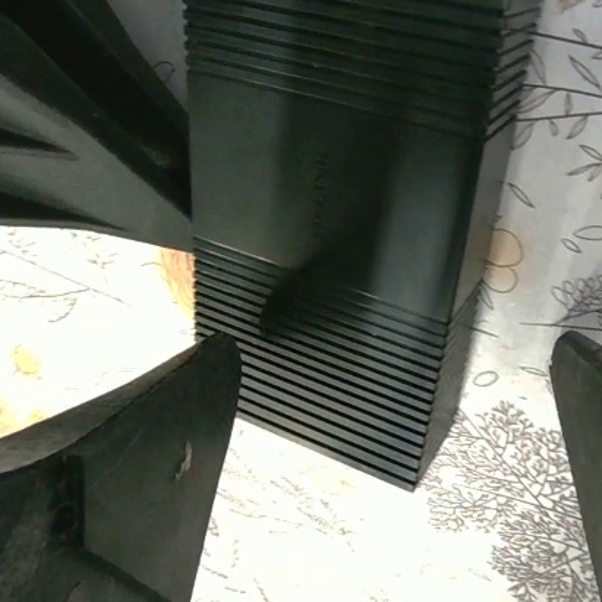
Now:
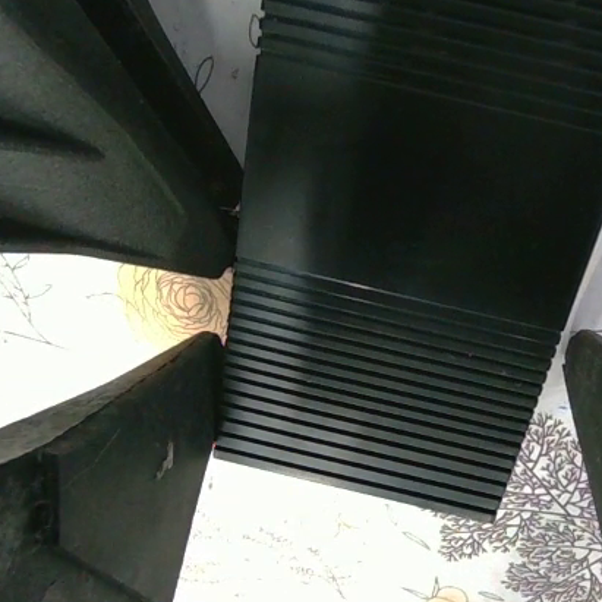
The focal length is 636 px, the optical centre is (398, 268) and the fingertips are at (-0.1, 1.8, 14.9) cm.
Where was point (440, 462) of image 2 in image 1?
[366, 429]
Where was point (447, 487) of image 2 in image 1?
[378, 455]
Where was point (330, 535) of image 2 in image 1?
[335, 491]
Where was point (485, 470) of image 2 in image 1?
[403, 444]
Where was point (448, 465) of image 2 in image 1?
[373, 433]
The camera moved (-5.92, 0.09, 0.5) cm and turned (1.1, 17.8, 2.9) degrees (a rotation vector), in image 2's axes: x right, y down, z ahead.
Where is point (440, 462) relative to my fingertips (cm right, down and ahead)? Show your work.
Same point in image 1: (366, 429)
Lens distortion: small
Without the rotation = (366, 429) rotated by (-1.1, -17.8, -2.9) degrees = (167, 460)
Parallax in x = 167 − 440 = -273 px
Pixels from centre = 167 − 398 = -231 px
Depth = (focal length × move right − pixels from centre × move ahead) / parallax = (636 × (-5.92) − (-231) × 0.5) / (-273) = (-3765.12 − (-115.5)) / (-273) = -3649.62 / (-273) = 13.4 cm
Right of the camera = (x − centre x) × depth / focal length = (440 − 398) × 13.4 / 636 = 0.9 cm
Down from the camera = (y − centre y) × depth / focal length = (462 − 268) × 13.4 / 636 = 4.1 cm
From the fingertips = (right, down, depth) − fingertips = (0.9, 4.1, 13.4) − (-0.1, 1.8, 14.9) = (1.0, 2.3, -1.5) cm
If I closed now, would that point be between the fingertips? maybe
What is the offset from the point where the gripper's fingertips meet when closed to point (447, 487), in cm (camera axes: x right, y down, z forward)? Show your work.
Same point in image 1: (378, 455)
Lens distortion: small
Without the rotation = (378, 455) rotated by (-1.1, -17.8, -2.9) degrees = (182, 486)
Parallax in x = 182 − 447 = -265 px
Pixels from centre = 182 − 398 = -216 px
Depth = (focal length × move right − pixels from centre × move ahead) / parallax = (636 × (-5.92) − (-216) × 0.5) / (-265) = (-3765.12 − (-108)) / (-265) = -3657.12 / (-265) = 13.8 cm
Right of the camera = (x − centre x) × depth / focal length = (447 − 398) × 13.8 / 636 = 1.1 cm
Down from the camera = (y − centre y) × depth / focal length = (487 − 268) × 13.8 / 636 = 4.8 cm
From the fingertips = (right, down, depth) − fingertips = (1.1, 4.8, 13.8) − (-0.1, 1.8, 14.9) = (1.2, 3.0, -1.1) cm
If I closed now, would that point be between the fingertips? maybe
